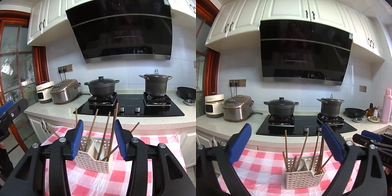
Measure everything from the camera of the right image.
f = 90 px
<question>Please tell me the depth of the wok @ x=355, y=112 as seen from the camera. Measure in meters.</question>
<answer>0.918 m.</answer>
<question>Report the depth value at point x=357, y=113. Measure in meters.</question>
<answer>0.895 m.</answer>
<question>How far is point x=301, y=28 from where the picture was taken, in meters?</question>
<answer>0.652 m.</answer>
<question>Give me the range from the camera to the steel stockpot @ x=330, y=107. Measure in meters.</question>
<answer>0.759 m.</answer>
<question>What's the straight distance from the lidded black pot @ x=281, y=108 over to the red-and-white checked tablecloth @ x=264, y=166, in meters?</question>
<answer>0.433 m.</answer>
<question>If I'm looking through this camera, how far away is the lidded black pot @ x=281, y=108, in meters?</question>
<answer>0.705 m.</answer>
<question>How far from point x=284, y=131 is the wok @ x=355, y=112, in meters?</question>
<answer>0.854 m.</answer>
